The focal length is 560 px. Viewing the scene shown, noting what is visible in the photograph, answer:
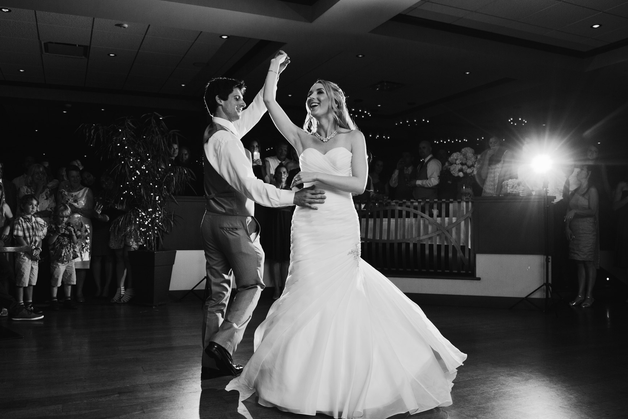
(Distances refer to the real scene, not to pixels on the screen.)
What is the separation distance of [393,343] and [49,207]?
18.6 ft

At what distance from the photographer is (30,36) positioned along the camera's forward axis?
25.3ft

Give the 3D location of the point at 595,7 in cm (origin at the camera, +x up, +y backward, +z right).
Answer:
(244, -689, 341)

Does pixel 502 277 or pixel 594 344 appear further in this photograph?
pixel 502 277

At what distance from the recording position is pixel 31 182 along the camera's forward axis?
7.15 m

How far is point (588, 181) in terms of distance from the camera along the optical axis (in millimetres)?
7003

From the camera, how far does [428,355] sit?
2799 millimetres

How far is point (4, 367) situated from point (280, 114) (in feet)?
7.92

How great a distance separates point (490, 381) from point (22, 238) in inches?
184

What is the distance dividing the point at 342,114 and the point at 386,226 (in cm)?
429

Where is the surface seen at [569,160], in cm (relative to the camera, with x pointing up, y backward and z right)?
(73, -841, 380)

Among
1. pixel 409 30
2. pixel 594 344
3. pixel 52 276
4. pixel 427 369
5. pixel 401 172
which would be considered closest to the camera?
pixel 427 369

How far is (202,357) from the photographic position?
3.36m

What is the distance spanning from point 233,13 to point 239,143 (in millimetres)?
3938

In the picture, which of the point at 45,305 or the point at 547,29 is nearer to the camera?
the point at 45,305

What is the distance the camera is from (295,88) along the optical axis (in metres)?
10.3

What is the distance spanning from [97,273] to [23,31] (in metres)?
3.45

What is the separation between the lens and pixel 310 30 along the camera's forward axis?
23.4 ft

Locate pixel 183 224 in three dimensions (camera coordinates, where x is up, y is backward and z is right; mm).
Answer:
(-192, -7303, -1714)

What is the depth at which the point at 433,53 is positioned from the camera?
811cm

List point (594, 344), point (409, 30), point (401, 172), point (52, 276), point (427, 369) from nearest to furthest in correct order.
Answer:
point (427, 369)
point (594, 344)
point (52, 276)
point (409, 30)
point (401, 172)

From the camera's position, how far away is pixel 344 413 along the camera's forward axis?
8.32ft

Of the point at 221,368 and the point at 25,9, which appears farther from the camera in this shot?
the point at 25,9
